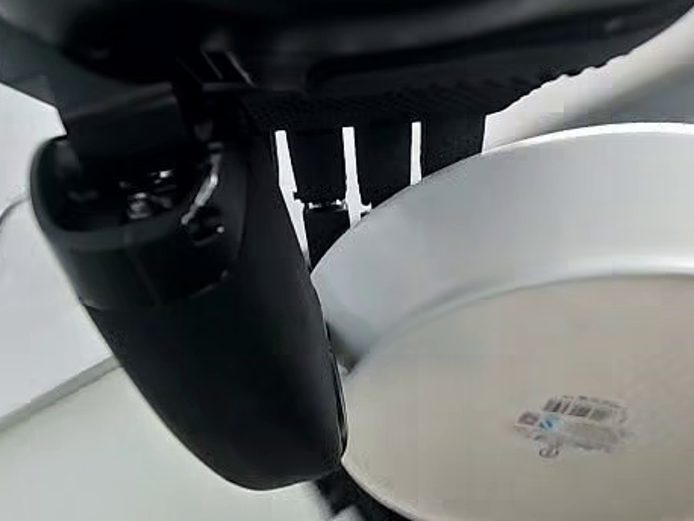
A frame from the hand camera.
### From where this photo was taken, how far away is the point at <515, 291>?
9.2 centimeters

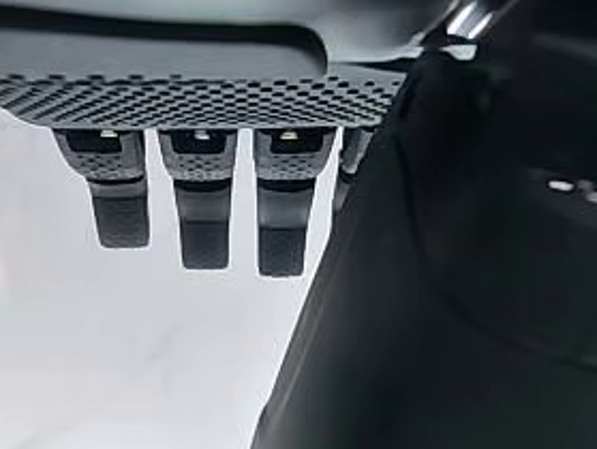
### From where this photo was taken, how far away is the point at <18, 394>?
89.7 centimeters

